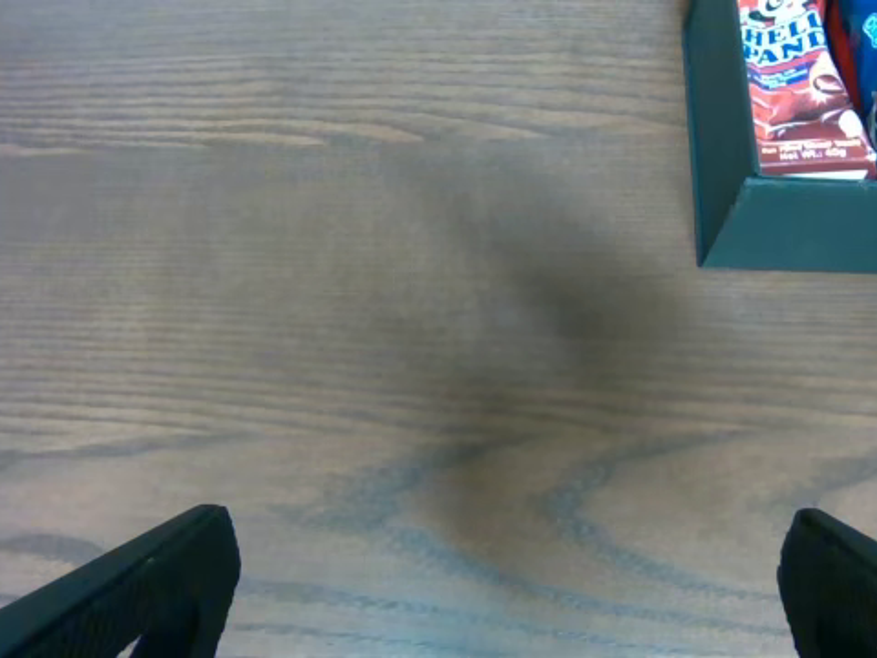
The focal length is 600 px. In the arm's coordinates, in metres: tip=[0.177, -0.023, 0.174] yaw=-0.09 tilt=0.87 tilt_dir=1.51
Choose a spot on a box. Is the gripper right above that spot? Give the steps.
Box: pixel (801, 225)
Going straight down, the gripper lands at: (516, 571)
Gap right in the picture: about 0.136 m
Gap up in the picture: about 0.151 m
Picture right, in the arm's axes = (cos(yaw), sin(yaw)) = (cos(-0.09), sin(-0.09)) = (0.996, -0.090)
Picture up, in the arm's axes = (-sin(yaw), cos(yaw)) = (0.090, 0.996)
Move = gap right * picture right + gap up * picture up = 0.136 * (0.996, -0.090) + 0.151 * (0.090, 0.996) = (0.149, 0.138) m
New position = tip + move = (0.177, -0.023) + (0.149, 0.138) = (0.326, 0.115) m
Distance to move = sqrt(0.149^2 + 0.138^2) = 0.203 m
Lined up (within 0.02 m)? 0.203 >= 0.02, so no
